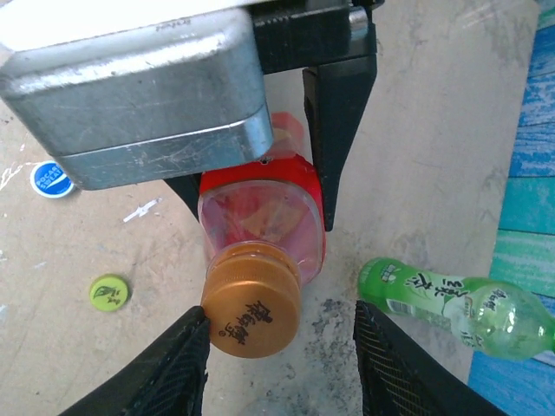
To swap the green bottle @ (499, 320) and the yellow-green cap @ (108, 294), which way should someone at the camera slide the yellow-green cap @ (108, 294), left or right?
=> Right
If I add a logo on one half, which half keeps it off the yellow-green cap @ (108, 294), left or right?
=> Right
Sorting items by how far they are from the camera, farthest first, does the orange cap @ (251, 294) come after the yellow-green cap @ (108, 294)?
=> Yes
Mirror the photo across its vertical centre line. From the green bottle @ (499, 320), which way is the orange cap @ (251, 294) now, right or left?
=> Right
